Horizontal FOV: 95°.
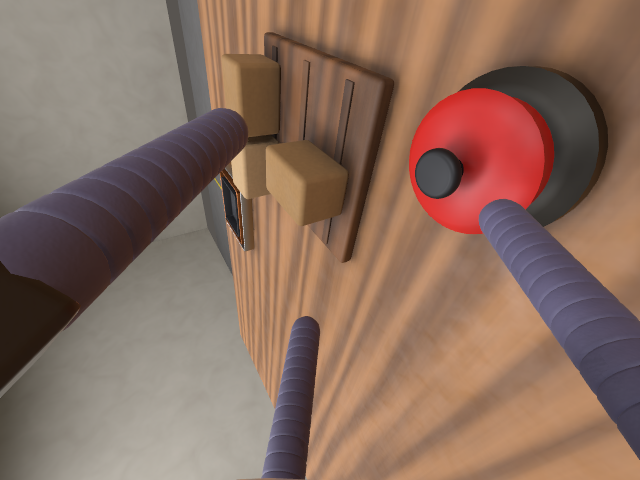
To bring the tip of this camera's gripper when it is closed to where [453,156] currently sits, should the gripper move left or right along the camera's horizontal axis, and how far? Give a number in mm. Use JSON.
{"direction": "right", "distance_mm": 59}

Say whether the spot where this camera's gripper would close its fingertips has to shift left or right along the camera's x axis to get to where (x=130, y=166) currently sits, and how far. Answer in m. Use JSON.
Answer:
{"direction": "left", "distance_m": 0.049}

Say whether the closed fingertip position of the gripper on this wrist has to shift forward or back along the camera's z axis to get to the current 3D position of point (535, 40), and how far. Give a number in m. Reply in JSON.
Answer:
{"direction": "forward", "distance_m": 0.024}

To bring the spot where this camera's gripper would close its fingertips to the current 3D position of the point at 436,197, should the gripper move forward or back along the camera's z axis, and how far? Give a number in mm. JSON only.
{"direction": "forward", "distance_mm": 24}

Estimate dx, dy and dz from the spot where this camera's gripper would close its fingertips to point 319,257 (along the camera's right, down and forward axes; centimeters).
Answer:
(-1.2, 3.2, 33.1)

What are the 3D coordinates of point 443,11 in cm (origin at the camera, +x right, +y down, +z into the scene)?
(8.5, -15.8, 20.2)

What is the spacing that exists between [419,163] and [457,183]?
0.025 meters

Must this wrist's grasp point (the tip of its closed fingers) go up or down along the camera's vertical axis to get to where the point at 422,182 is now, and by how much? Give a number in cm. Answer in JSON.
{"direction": "up", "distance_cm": 3.0}

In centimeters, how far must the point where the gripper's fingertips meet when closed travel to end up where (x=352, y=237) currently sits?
21.9

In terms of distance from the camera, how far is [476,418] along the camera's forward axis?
0.282m

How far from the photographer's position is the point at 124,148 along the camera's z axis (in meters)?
5.137

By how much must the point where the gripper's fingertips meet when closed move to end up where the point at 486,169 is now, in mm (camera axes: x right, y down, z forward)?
(78, -34, 15)

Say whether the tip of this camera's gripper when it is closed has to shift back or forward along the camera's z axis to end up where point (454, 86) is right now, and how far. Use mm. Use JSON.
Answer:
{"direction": "forward", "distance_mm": 69}

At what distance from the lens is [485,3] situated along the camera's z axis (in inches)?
7.07

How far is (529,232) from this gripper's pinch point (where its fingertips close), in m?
0.073

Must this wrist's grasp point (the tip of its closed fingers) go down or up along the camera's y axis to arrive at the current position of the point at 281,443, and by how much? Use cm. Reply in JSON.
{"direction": "down", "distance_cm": 8.4}

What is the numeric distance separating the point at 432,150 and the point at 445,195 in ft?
0.084

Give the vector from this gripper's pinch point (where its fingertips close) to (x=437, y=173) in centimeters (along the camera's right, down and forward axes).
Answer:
(5.3, -3.3, 1.8)

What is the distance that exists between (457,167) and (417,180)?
0.082ft

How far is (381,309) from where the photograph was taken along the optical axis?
36.6 centimetres
